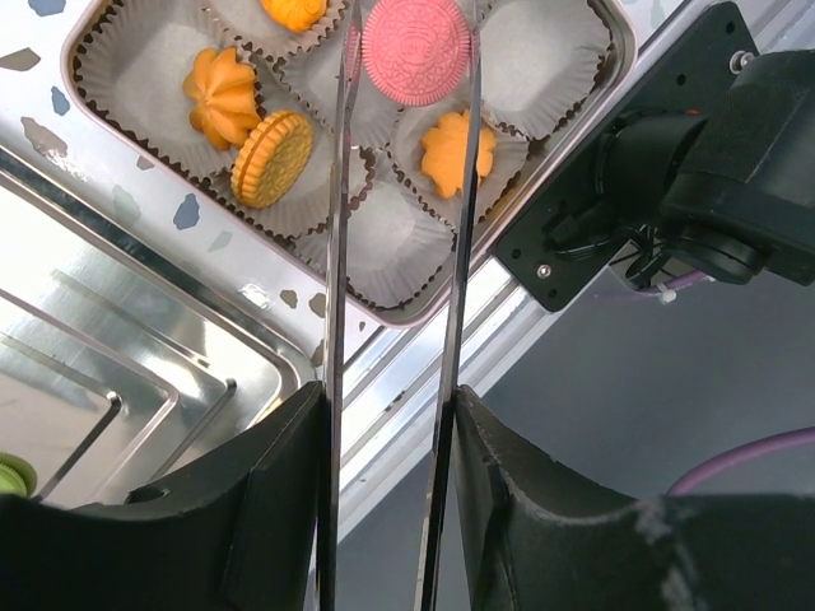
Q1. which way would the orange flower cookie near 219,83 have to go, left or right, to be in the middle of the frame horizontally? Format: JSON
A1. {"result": "right"}

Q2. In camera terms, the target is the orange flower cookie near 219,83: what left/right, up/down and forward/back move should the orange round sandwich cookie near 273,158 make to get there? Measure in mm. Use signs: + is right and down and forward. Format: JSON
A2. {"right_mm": -22, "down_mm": -31, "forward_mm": -4}

